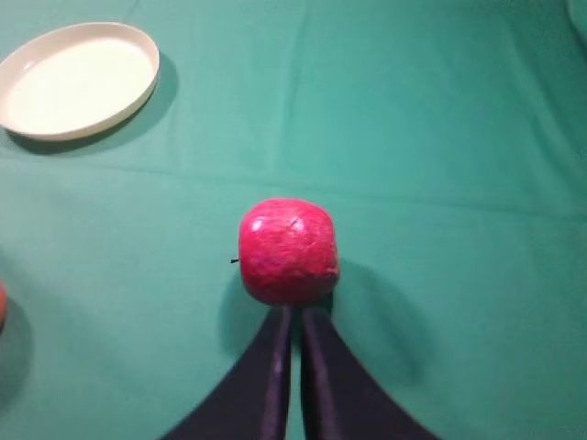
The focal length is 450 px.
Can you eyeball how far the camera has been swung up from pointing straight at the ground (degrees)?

Roughly 33 degrees.

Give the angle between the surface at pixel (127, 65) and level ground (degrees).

Roughly 3 degrees.

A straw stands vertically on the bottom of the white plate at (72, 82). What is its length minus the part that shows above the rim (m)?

Roughly 0.016 m.

